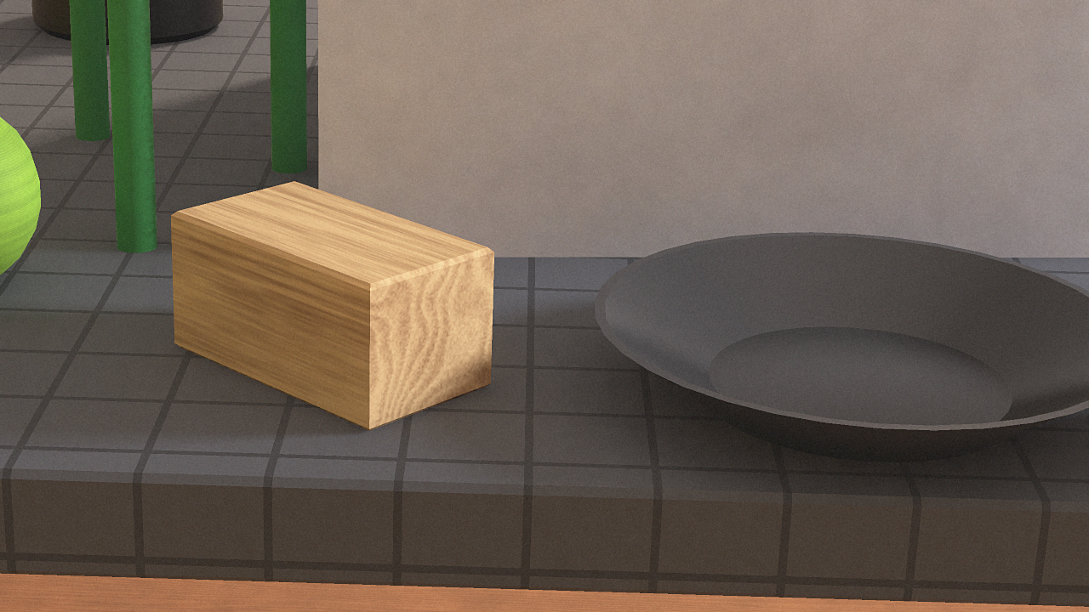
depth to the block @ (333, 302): 54.7 centimetres
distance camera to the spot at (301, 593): 220.3 centimetres
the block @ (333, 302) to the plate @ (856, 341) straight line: 16.4 centimetres
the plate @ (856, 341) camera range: 61.5 centimetres
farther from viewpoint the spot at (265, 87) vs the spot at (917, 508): The spot at (265, 87)
